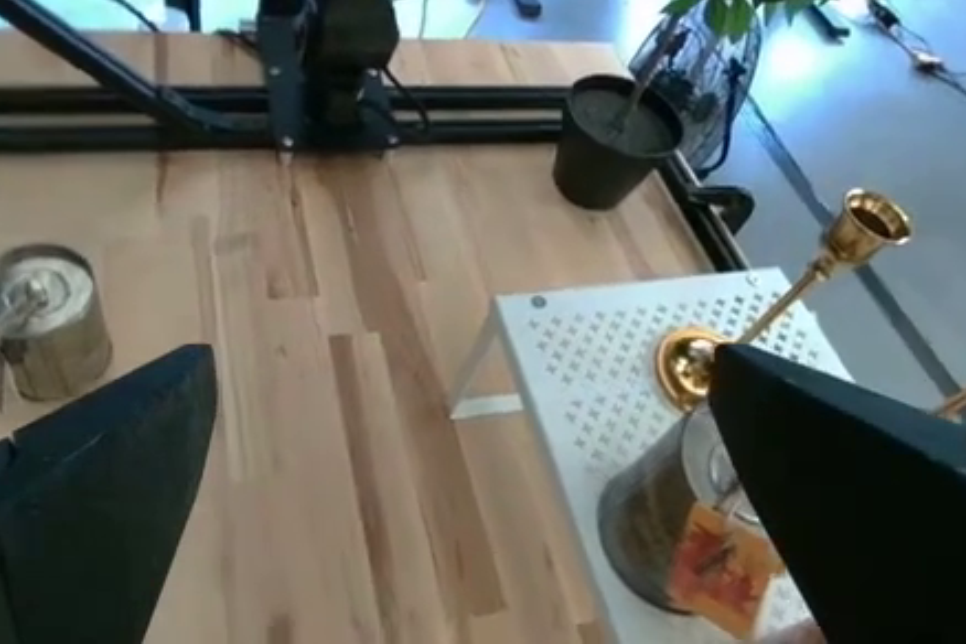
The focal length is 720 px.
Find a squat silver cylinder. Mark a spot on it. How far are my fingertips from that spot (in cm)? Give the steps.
Where the fingertips would meet: pixel (480, 370), depth ~ 10.9 cm
Squat silver cylinder: pixel (36, 305), depth ~ 46.7 cm
Ahead = object depth - fingertip depth = 46.7 - 10.9 = 35.8 cm
Right of the fingertips ~ -25.7 cm
Down from the fingertips ~ 1.9 cm
Total distance = sqrt(ahead**2 + right**2 + down**2) = sqrt(35.8**2 + (-25.7)**2 + 1.9**2) = 44.1 cm
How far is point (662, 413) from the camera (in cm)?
43.1
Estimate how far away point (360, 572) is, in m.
0.49
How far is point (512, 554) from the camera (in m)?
0.52
